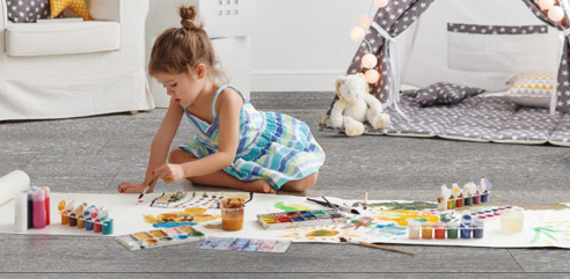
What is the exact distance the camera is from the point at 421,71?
4921mm

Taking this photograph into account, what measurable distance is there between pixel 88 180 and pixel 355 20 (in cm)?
237

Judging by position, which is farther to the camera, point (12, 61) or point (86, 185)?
point (12, 61)

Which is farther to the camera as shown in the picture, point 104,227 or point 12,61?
point 12,61

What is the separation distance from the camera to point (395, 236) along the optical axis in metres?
2.45

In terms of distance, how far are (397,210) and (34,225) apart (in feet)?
2.92

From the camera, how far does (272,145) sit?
117 inches

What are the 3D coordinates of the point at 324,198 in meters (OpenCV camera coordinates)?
(0.11, 0.15, 2.80)

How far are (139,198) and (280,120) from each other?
476 mm

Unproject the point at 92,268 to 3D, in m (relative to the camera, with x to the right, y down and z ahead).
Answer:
(-0.40, 0.27, 2.25)

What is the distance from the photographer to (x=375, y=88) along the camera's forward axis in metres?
4.31

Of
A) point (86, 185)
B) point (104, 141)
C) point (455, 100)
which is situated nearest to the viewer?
point (86, 185)

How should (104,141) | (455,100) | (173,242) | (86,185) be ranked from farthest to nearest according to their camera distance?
(455,100) > (104,141) > (86,185) > (173,242)

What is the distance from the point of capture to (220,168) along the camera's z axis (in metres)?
2.82

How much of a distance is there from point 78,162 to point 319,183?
0.84m

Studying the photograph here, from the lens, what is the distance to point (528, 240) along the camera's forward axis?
2425mm

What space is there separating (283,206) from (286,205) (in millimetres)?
18

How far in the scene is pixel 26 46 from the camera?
4.30 meters

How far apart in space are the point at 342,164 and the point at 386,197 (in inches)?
21.2

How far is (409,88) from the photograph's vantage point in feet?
17.4

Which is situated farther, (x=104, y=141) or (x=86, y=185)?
(x=104, y=141)

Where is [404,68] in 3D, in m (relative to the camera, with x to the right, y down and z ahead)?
(0.55, -0.32, 4.86)

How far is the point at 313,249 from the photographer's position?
2374 millimetres
